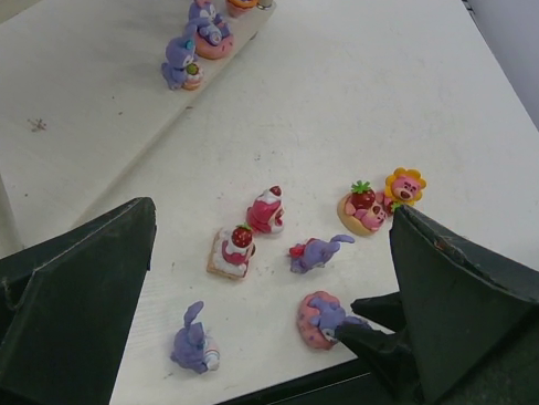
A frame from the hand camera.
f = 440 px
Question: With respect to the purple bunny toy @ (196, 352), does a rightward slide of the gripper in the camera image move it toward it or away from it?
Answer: away from it

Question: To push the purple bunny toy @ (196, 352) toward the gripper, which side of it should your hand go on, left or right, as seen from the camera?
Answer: left

